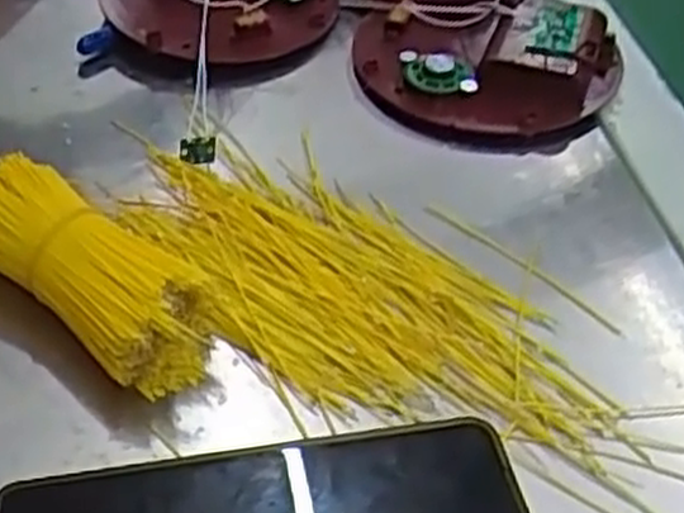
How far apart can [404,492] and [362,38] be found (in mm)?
257

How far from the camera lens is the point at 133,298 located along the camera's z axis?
1.080 ft

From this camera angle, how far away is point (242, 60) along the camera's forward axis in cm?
48.3

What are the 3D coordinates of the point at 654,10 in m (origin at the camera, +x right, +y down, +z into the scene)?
(0.382, -0.305, 1.351)

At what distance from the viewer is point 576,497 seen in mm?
332

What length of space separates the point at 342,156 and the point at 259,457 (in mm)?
183

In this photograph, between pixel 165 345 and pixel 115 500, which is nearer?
pixel 115 500

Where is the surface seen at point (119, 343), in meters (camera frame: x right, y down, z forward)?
(-0.075, 0.029, 0.327)

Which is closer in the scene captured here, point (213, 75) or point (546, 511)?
point (546, 511)

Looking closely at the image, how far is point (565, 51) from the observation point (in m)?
0.47

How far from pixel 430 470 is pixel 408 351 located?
0.183 ft

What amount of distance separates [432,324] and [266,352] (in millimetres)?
61

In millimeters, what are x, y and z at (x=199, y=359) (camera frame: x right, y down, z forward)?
(-52, 37, 355)

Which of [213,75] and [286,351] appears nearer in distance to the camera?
[286,351]

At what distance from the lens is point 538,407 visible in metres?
0.35

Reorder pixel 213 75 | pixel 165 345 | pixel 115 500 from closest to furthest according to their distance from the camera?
pixel 115 500, pixel 165 345, pixel 213 75

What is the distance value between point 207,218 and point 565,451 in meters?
0.16

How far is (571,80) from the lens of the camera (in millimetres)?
461

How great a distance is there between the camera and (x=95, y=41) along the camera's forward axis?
1.623ft

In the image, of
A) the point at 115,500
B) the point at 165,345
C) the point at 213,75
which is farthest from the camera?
the point at 213,75

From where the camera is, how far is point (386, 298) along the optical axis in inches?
14.70

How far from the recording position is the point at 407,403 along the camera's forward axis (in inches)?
13.76

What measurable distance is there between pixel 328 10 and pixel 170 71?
0.09 meters
